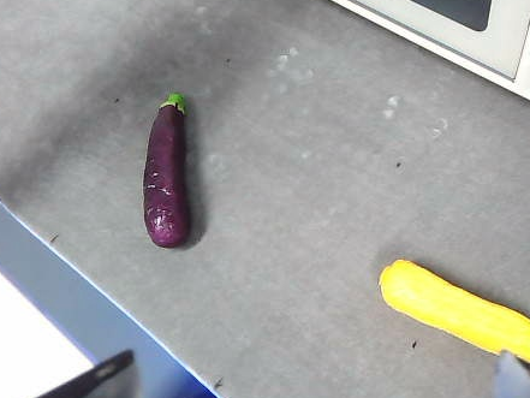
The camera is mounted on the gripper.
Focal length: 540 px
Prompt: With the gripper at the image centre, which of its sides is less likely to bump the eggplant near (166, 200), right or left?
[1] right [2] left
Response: [1]

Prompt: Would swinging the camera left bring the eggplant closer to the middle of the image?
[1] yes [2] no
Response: [1]

